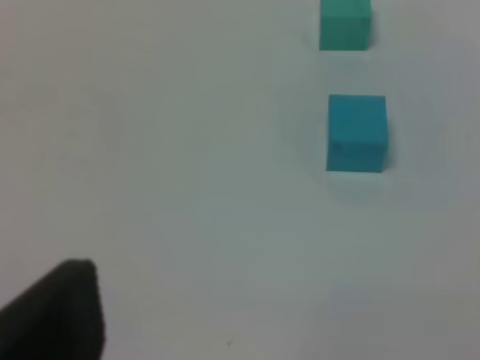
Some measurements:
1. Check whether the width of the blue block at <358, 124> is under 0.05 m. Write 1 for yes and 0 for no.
1
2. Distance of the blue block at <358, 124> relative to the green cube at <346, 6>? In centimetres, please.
The distance is about 11.7 cm.
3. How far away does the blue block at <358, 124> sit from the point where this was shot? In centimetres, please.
It's 38.2 cm away.
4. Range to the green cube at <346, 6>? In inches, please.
17.7 in or so.
